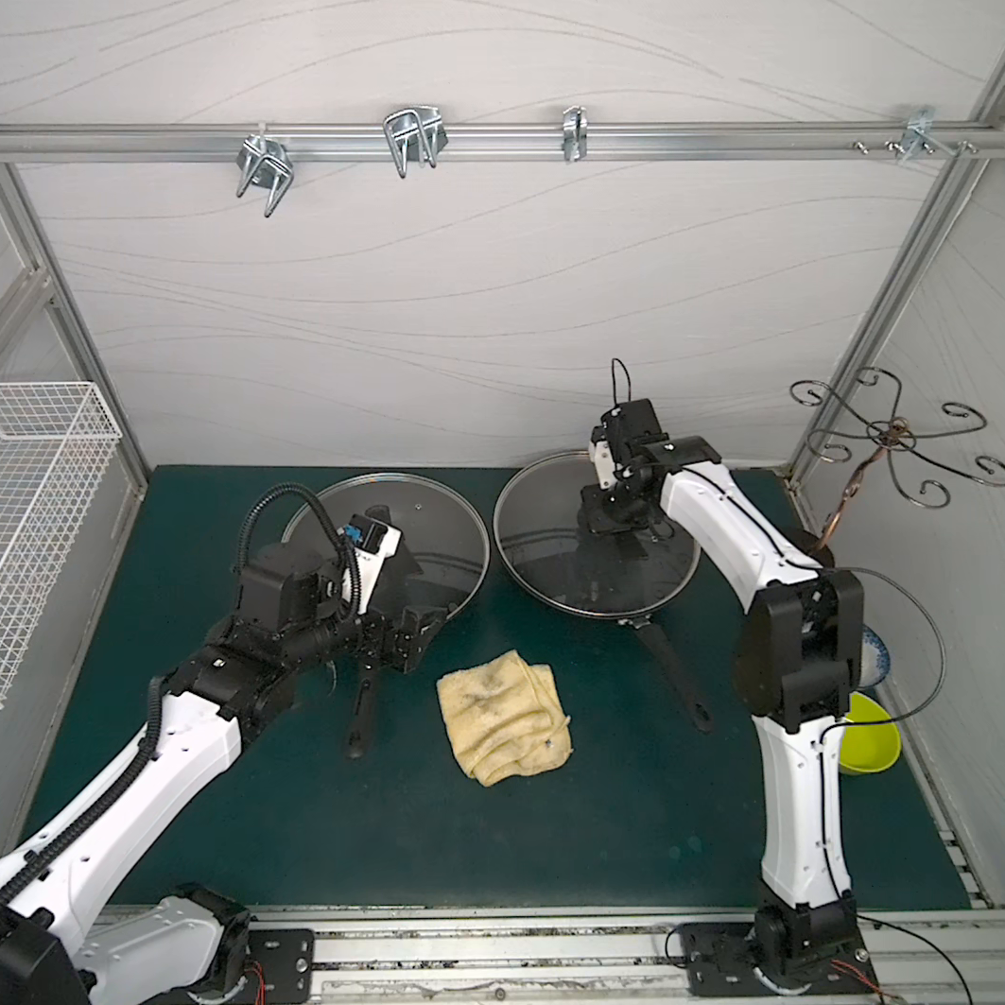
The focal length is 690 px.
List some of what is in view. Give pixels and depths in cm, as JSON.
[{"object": "yellow cleaning cloth", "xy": [505, 718], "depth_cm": 92.3}, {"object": "black base copper hook stand", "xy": [881, 430], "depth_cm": 84.4}]
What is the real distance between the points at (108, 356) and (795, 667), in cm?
103.8
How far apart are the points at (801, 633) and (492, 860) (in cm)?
45.9
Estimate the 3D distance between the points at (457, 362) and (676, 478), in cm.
50.7
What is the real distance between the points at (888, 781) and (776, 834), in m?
0.304
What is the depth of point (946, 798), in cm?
92.1
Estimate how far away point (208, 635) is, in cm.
60.6
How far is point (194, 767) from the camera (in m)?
0.504
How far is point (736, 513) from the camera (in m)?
0.663
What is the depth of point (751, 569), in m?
0.618
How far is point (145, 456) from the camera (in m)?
1.233
